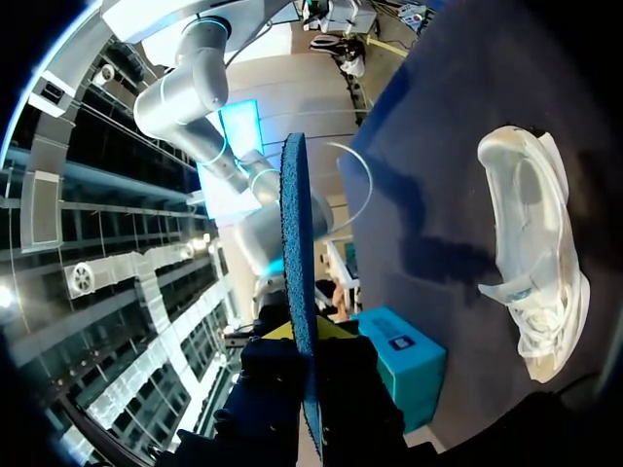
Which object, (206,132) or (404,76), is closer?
(404,76)

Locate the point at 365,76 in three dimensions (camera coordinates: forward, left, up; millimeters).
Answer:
(1692, -614, 1793)

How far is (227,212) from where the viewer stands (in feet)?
5.905

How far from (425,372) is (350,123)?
240.2cm

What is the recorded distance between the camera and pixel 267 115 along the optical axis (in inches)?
75.70

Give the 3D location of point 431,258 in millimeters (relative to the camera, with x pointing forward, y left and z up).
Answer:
(393, -266, -43)

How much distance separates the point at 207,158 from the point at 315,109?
2019 mm

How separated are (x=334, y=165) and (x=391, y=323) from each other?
1.879 meters

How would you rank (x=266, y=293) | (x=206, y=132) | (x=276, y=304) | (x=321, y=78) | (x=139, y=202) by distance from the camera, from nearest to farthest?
(x=276, y=304), (x=266, y=293), (x=206, y=132), (x=321, y=78), (x=139, y=202)

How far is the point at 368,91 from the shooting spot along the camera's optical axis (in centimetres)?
177.0

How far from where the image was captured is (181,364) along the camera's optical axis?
11.044 ft

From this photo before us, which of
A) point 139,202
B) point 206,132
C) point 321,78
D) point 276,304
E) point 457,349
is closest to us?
point 276,304

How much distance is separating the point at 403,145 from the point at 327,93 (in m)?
2.210

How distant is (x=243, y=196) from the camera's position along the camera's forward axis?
1.795 metres

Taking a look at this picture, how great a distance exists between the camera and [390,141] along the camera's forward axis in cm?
46.3

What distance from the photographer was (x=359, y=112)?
80.56 inches

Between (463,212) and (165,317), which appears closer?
(463,212)

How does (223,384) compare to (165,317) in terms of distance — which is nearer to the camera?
(165,317)

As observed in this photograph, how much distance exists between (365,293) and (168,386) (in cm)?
521.9

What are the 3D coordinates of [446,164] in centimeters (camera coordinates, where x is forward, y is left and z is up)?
(29.4, -24.5, 13.3)

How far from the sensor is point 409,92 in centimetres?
32.0

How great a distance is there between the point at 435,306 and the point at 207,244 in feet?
22.406

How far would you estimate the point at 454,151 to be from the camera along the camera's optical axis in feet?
0.863
